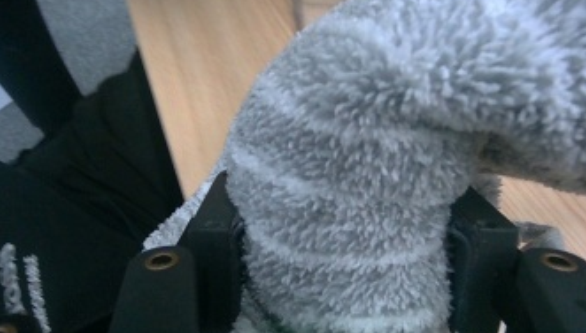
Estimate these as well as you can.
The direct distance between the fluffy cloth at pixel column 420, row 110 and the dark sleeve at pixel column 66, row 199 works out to 26cm.
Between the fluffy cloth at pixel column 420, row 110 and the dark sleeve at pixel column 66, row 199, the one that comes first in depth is the fluffy cloth.
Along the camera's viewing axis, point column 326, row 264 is 7cm out.
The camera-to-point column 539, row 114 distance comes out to 6cm.
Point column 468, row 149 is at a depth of 7cm.
